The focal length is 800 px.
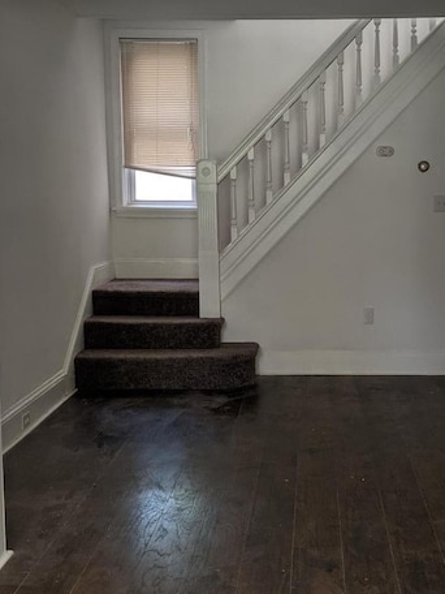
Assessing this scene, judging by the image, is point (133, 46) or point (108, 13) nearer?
point (108, 13)

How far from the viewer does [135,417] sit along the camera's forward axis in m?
4.86

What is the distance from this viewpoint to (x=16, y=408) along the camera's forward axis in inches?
175

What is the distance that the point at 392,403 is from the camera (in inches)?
198

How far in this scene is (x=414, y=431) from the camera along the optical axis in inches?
176

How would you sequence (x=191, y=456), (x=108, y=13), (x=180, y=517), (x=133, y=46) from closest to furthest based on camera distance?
1. (x=180, y=517)
2. (x=191, y=456)
3. (x=108, y=13)
4. (x=133, y=46)

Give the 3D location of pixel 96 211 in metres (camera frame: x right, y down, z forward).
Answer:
(-0.97, -0.66, 6.31)

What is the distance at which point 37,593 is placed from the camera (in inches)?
111

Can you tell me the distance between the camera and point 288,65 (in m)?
6.57

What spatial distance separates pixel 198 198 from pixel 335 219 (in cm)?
99

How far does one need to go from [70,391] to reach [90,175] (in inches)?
66.2

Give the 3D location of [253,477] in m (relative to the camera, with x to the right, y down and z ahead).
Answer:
(0.15, 0.86, 3.84)

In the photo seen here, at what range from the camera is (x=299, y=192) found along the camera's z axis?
18.7 feet

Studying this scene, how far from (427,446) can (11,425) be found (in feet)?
7.28

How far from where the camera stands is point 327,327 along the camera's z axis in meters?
5.83

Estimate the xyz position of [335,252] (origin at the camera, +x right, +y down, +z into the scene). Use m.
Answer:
(0.82, -0.33, 5.76)

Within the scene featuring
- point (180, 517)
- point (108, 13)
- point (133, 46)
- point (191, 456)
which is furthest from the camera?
point (133, 46)

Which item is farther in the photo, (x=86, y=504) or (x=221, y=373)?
(x=221, y=373)

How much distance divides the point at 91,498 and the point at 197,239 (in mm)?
3399

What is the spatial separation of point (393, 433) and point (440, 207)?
1.93 meters

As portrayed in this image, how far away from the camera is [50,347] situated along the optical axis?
16.6ft

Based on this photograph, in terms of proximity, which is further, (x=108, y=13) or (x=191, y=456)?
(x=108, y=13)

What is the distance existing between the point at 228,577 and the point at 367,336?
124 inches
